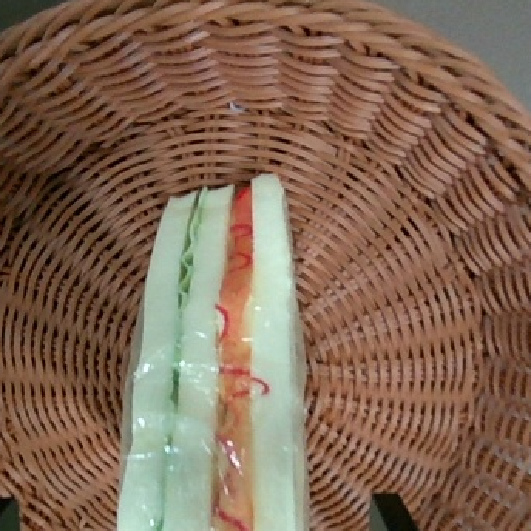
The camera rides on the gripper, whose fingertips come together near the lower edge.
Q1. Measure how far the sandwich at x=216, y=402 sits above or below the gripper's centerline in the wrist view. I need it in cm. Tell me briefly.
A1. It's 2.5 cm up.

Q2. From the jaws, how far left or right is the basket at x=459, y=324, in cm? Tell me briefly.
A2. 8.9 cm to the right, roughly.

Q3. Which direction and how far sideways to align the fingertips with the sandwich at x=216, y=402, in cm? Tell me briefly.
A3. It comes to 0.5 cm to the left.

Q4. how far forward along the gripper's axis is the basket at x=459, y=324 relative to the finger tips
I need it in cm. Tell me briefly.
A4. 9.4 cm forward.

Q5. What advance is still needed to bring the fingertips level with the sandwich at x=216, y=402, in cm? Tell me briefly.
A5. Estimated 1.6 cm.

